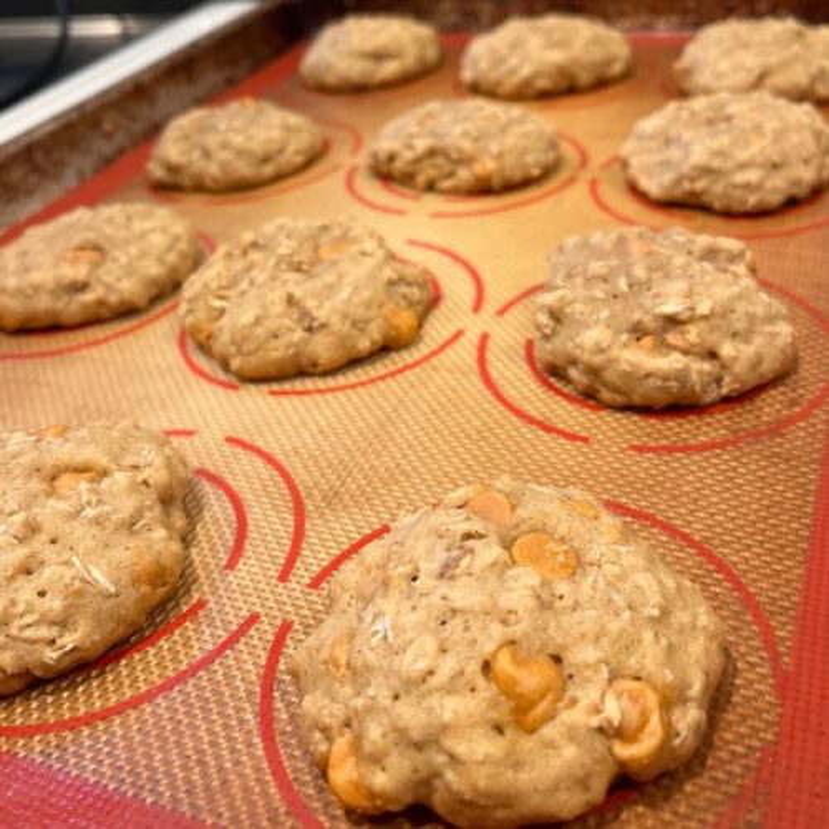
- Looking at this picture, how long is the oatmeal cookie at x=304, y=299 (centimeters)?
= 6.2
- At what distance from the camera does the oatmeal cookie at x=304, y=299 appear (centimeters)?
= 35.1
